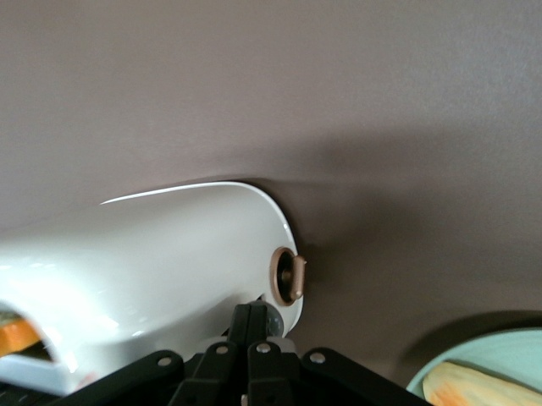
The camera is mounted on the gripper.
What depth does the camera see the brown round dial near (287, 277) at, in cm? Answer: 21.5 cm, roughly.
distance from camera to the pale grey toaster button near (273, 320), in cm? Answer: I'd estimate 15.9 cm.
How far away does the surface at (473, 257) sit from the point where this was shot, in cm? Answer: The depth is 21.0 cm.
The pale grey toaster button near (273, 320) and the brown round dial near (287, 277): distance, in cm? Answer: My estimate is 5.7 cm.
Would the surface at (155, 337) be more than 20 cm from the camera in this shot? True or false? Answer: False.
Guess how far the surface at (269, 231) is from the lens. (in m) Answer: Its depth is about 0.220 m.
